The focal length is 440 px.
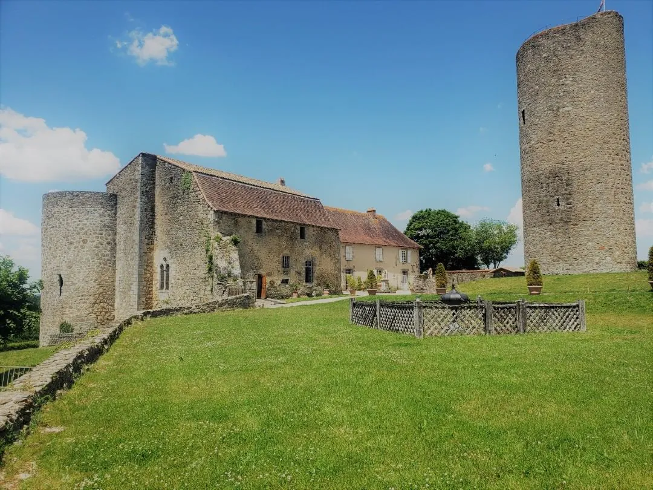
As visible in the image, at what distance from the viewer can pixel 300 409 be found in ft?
21.8

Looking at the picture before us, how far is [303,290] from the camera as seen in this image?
34.3 m

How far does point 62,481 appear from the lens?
473 centimetres

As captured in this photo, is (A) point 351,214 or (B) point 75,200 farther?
(A) point 351,214

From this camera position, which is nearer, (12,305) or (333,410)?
(333,410)

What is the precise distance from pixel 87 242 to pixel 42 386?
91.5ft

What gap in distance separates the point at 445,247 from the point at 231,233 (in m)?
35.3

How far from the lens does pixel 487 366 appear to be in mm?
8977

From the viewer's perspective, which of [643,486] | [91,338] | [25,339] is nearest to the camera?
[643,486]

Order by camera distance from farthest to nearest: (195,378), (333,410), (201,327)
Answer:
(201,327), (195,378), (333,410)

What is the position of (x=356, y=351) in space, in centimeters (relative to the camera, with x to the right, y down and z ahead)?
(75, 265, 1097)

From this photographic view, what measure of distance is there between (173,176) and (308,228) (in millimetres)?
10829

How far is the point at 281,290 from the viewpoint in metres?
32.7

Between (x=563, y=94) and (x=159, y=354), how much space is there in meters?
28.0

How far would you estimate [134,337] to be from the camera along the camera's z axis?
15.7m

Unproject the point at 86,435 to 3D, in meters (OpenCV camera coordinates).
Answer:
(-3.30, 2.61, 6.03)

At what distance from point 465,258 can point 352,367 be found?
52445mm

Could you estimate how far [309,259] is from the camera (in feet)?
115

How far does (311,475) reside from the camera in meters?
4.63

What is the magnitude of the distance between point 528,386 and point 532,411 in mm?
1275

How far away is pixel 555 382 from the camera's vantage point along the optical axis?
771cm

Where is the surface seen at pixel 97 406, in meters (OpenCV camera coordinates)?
(-3.82, 2.69, 7.31)

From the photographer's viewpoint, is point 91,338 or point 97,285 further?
point 97,285
